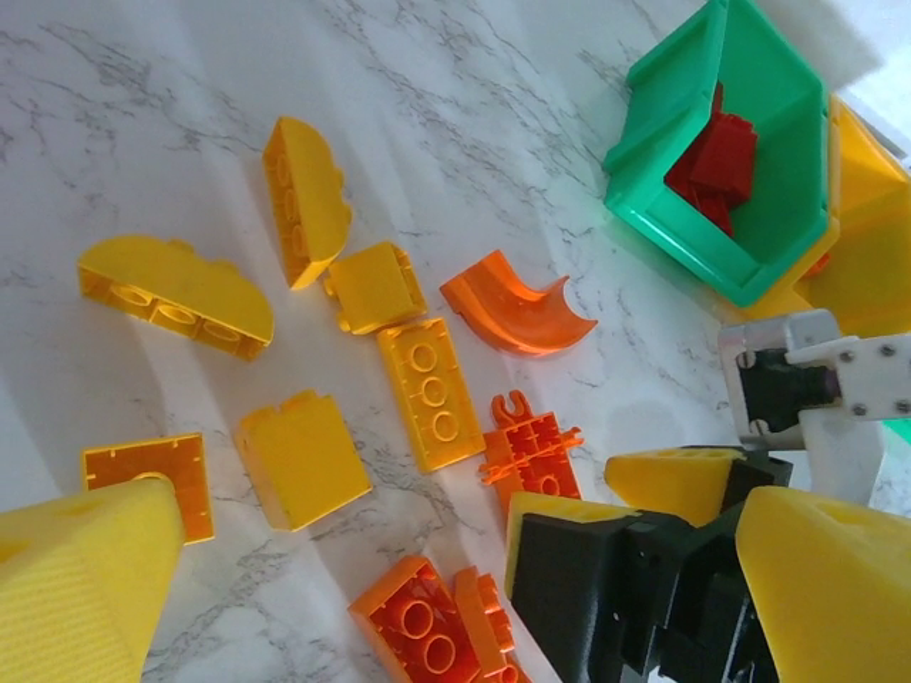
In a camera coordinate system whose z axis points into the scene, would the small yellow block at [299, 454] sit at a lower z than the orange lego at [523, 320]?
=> Yes
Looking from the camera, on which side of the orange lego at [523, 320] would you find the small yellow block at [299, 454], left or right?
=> Left
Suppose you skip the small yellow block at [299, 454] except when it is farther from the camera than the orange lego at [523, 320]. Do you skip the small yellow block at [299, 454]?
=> Yes
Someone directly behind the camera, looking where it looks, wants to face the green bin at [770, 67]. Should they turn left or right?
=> Right
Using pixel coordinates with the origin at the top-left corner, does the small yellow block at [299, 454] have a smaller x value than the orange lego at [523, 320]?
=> Yes
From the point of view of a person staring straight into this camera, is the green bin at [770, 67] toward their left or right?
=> Left
